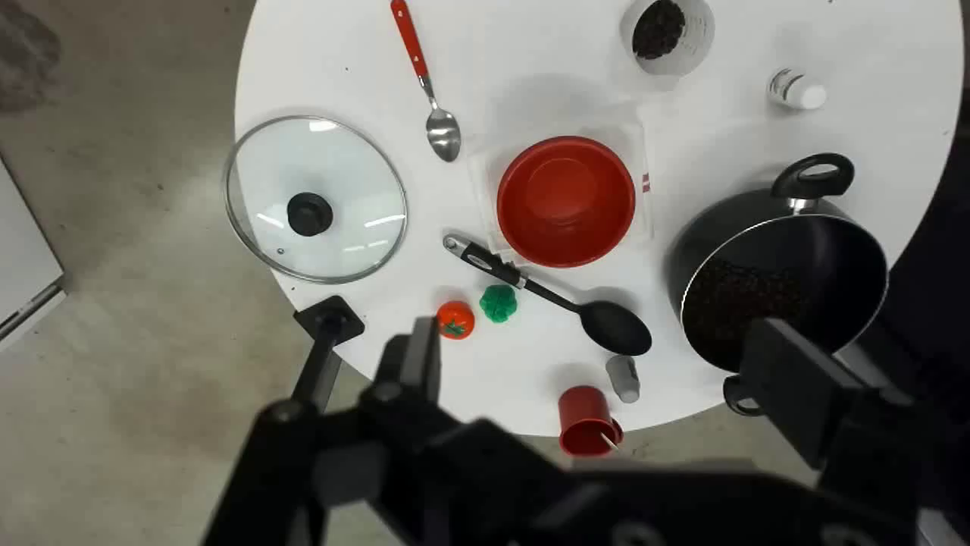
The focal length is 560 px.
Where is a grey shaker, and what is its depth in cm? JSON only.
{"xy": [624, 378], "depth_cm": 83.9}
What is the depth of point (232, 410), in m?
1.891
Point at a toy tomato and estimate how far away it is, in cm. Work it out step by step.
Position in the image: (455, 318)
Endpoints: (456, 300), (456, 339)
Span in the image = 339 − 300 = 39 px
Real span ≈ 5.6 cm
Depth = focal length × real span ÷ span in the image = 560 × 5.6 ÷ 39 = 80.4 cm
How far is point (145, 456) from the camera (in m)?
2.015
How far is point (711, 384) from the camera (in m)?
0.913
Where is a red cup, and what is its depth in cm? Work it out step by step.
Position in the image: (586, 418)
Endpoints: (589, 386), (591, 455)
Span in the image = √((591 − 589)² + (455 − 386)²) = 69 px
Real span ≈ 10.7 cm
Depth = focal length × real span ÷ span in the image = 560 × 10.7 ÷ 69 = 86.8 cm
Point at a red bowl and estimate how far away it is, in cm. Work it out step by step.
Position in the image: (567, 200)
Endpoints: (496, 202), (634, 202)
Span in the image = 634 − 496 = 138 px
Real span ≈ 16.4 cm
Depth = focal length × real span ÷ span in the image = 560 × 16.4 ÷ 138 = 66.6 cm
